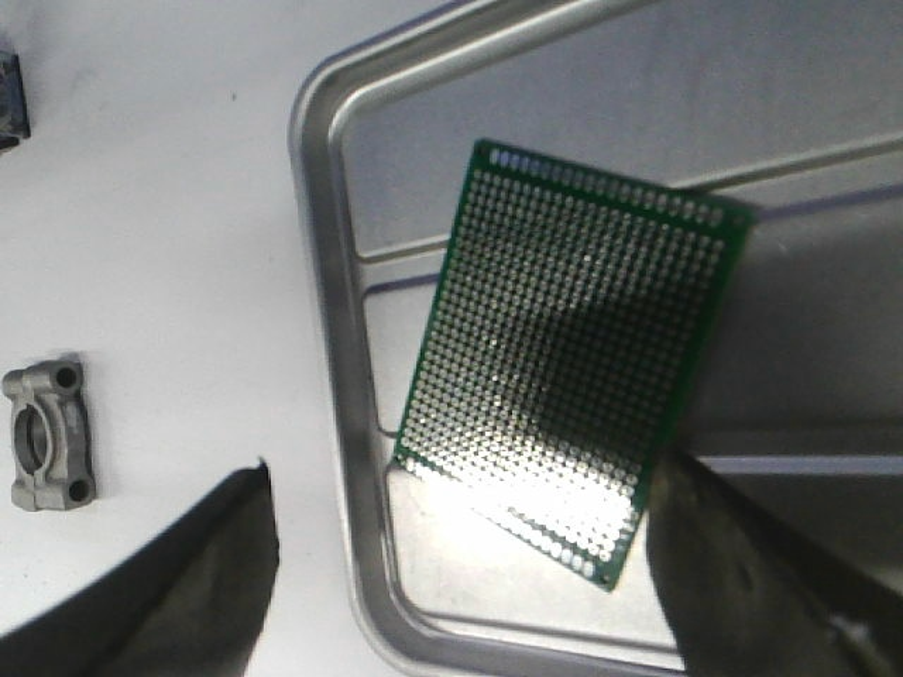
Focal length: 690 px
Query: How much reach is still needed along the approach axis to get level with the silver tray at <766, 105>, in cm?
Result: ~2.7 cm
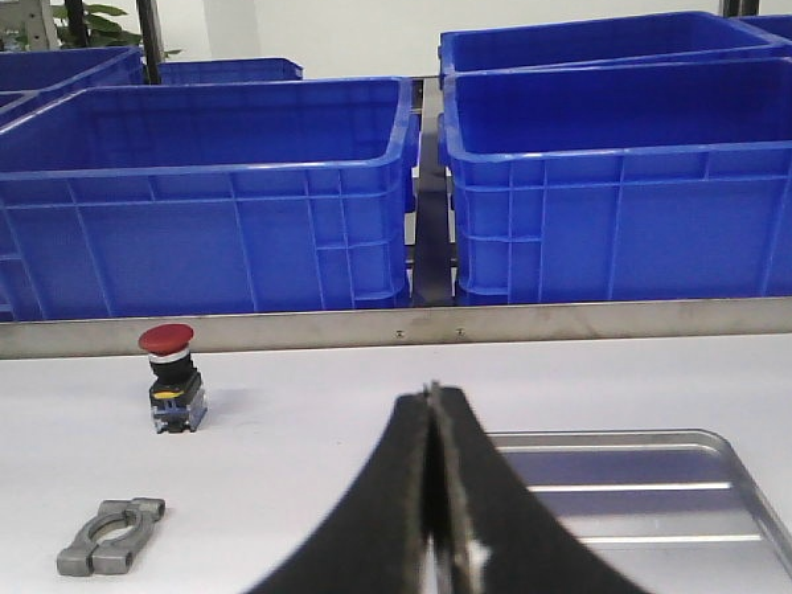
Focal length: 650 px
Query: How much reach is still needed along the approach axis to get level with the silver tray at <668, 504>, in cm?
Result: ~21.7 cm
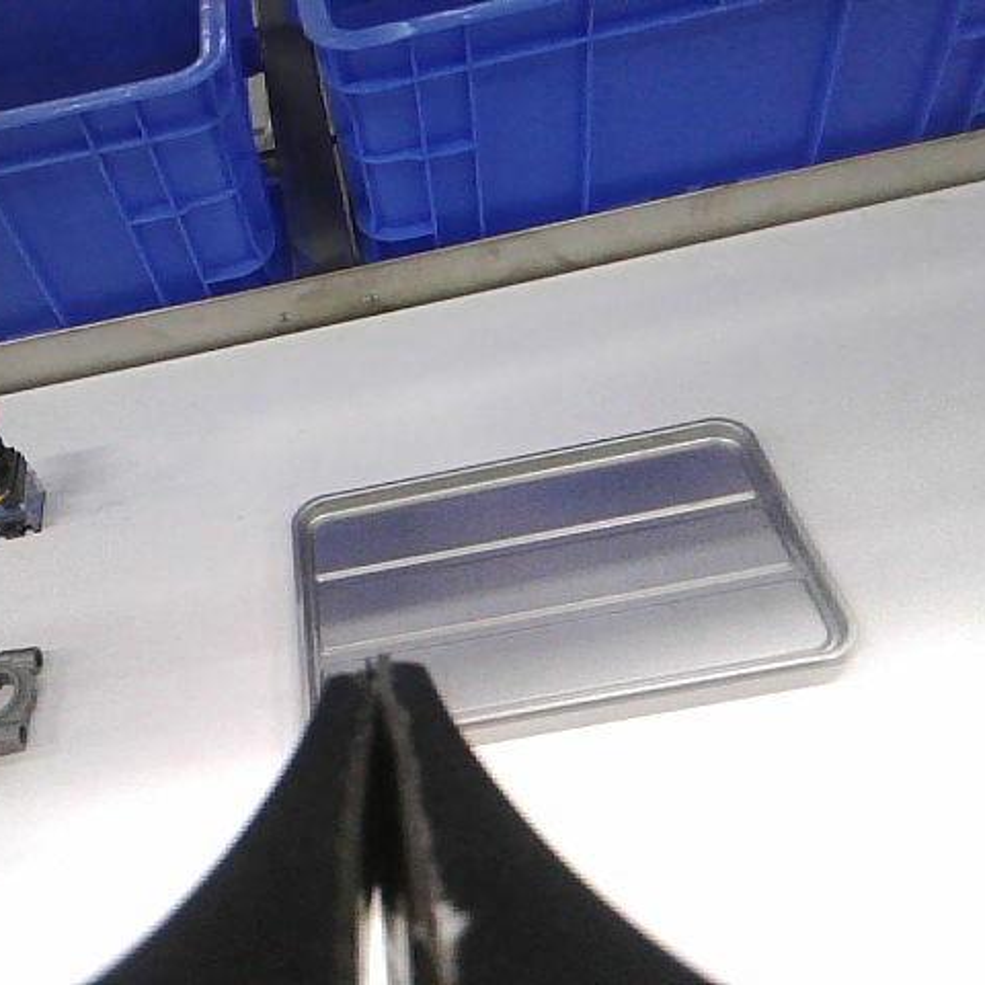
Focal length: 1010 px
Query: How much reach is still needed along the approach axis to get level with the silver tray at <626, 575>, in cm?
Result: ~31.7 cm
